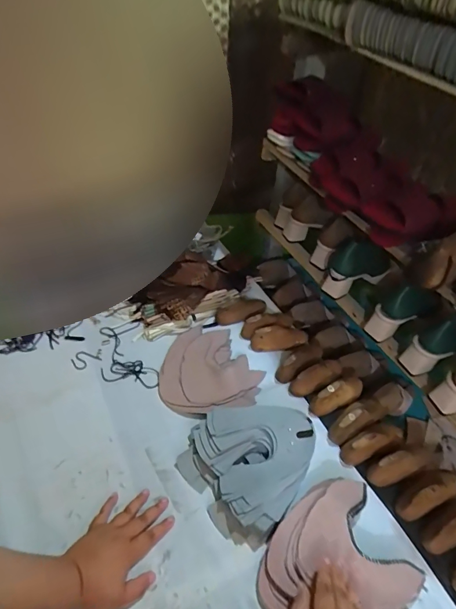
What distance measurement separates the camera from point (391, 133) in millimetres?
962

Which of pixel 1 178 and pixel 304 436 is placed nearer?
pixel 304 436

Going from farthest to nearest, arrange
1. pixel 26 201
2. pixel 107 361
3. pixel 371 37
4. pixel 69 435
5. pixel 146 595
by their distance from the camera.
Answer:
pixel 26 201 > pixel 107 361 > pixel 69 435 > pixel 371 37 > pixel 146 595

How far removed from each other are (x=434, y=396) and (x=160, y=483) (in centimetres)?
49.3

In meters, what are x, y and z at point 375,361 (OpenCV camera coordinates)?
(0.386, 0.148, 0.986)

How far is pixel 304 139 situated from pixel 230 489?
0.687m

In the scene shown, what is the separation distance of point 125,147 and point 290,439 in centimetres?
79.1

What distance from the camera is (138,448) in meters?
0.675

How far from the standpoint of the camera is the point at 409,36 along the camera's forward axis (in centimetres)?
55.6

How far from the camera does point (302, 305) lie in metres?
1.019

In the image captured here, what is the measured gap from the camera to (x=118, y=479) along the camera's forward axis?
0.637 metres

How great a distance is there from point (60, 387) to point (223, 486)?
37.8 cm

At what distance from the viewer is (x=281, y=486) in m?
0.599

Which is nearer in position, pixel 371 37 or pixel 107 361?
pixel 371 37

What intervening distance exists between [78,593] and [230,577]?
8.20 inches

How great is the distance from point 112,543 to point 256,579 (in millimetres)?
215

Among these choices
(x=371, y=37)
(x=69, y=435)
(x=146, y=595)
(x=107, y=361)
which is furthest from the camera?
(x=107, y=361)

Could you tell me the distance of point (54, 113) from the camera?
2.194 ft

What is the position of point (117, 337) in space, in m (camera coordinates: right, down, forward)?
(-0.250, 0.074, 0.852)

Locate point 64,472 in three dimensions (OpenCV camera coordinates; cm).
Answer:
(-27.6, 28.3, 63.5)

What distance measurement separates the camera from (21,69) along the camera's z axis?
19.27 inches

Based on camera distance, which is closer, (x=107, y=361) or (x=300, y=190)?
(x=107, y=361)

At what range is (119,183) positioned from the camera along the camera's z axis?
105.5 centimetres
